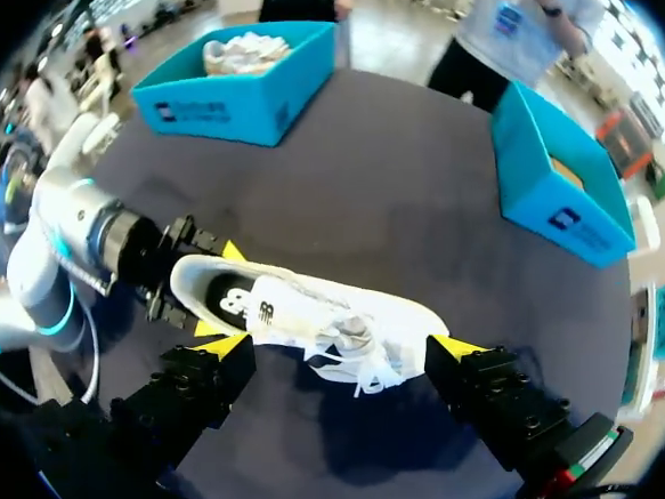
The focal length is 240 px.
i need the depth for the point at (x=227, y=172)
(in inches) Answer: 14.2 in
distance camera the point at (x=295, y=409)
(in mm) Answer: 242 mm
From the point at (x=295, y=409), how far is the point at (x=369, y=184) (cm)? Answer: 32.7 cm
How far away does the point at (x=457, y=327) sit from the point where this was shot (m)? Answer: 0.276 m
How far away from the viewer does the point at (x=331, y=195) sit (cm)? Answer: 34.3 cm
